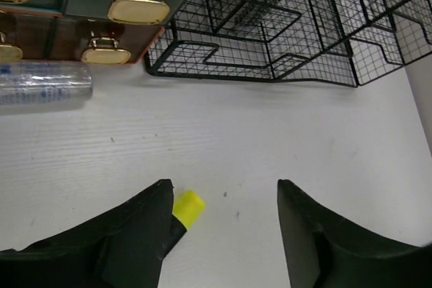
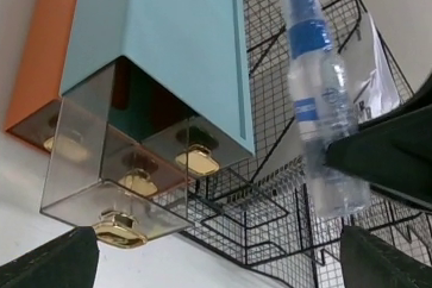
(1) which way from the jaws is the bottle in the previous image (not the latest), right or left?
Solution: left
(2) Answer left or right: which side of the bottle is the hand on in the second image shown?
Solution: left
